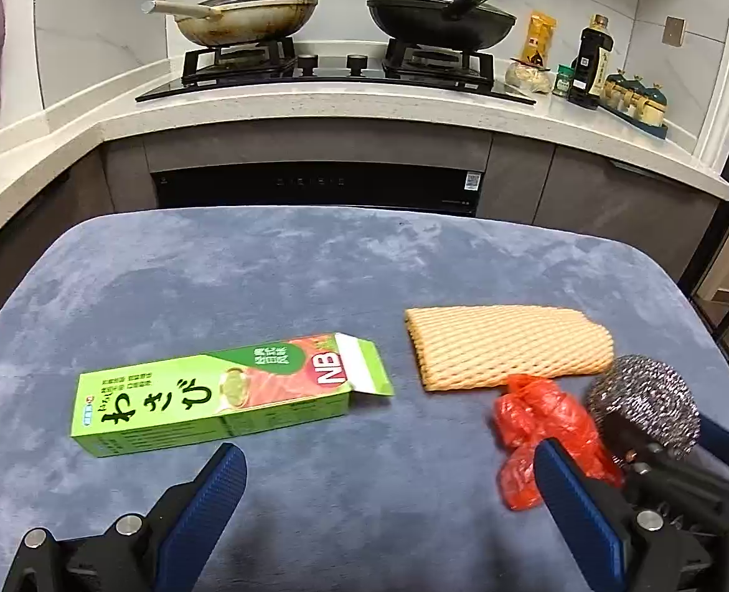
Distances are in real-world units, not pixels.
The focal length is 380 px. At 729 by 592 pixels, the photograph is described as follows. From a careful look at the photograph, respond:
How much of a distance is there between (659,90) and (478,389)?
1.16m

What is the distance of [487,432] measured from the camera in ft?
0.61

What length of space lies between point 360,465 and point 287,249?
0.19 metres

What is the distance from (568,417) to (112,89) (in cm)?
101.6

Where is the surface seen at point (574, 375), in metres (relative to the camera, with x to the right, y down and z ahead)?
(0.136, 0.050, 0.219)

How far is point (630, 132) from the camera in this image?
0.65 metres

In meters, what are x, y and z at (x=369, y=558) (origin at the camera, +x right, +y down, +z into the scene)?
(0.001, 0.112, 0.136)

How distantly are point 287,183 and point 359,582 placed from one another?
23.63 inches

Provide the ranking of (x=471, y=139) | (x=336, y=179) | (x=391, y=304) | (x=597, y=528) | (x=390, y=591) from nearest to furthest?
(x=597, y=528) → (x=390, y=591) → (x=391, y=304) → (x=471, y=139) → (x=336, y=179)

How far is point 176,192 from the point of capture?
0.62 m

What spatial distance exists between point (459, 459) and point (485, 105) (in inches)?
21.22

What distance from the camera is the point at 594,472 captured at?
0.14 meters

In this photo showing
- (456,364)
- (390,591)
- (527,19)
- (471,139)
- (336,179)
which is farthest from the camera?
(527,19)

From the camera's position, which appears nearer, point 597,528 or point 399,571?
point 597,528

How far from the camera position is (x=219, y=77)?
655 mm

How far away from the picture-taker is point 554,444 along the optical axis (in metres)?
0.10

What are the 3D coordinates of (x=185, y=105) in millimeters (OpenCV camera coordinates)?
(-284, -307, 507)

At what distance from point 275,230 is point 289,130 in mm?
317

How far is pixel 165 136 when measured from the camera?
0.55m

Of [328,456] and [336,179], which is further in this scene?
[336,179]

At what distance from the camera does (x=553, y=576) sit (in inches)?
4.94

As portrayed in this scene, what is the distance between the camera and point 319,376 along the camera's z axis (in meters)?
0.18

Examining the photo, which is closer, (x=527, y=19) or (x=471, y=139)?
(x=471, y=139)
